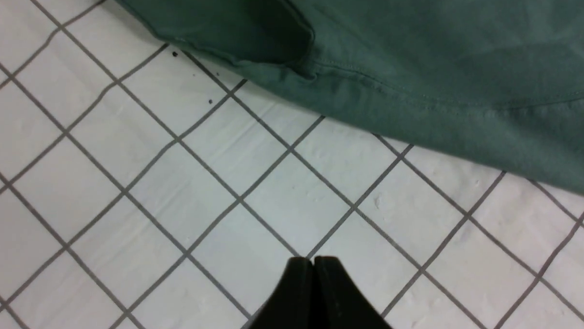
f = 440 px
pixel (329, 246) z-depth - 0.241 metres
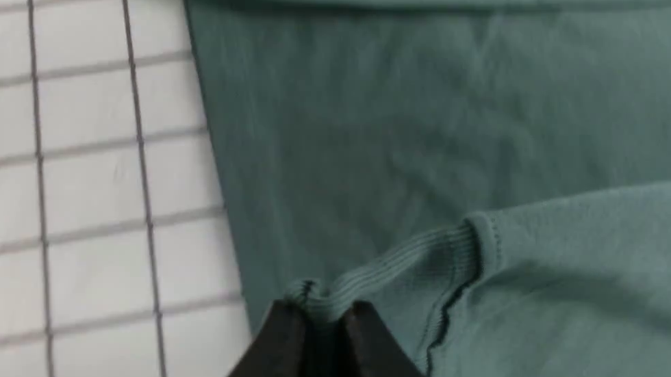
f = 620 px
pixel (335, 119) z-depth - 0.310 metres
